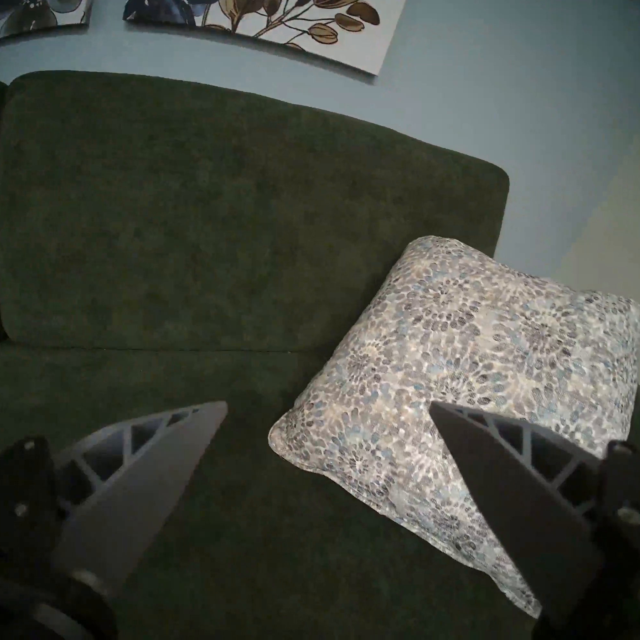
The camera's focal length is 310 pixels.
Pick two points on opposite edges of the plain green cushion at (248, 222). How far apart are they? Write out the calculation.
True size ≈ 43.4 cm
Endpoints: (244, 349), (254, 94)
Size in pixels = √((254 − 244)² + (349 − 94)²) = 255 px
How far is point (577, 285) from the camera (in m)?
1.333
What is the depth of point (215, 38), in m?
0.595
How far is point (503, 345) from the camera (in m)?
0.334
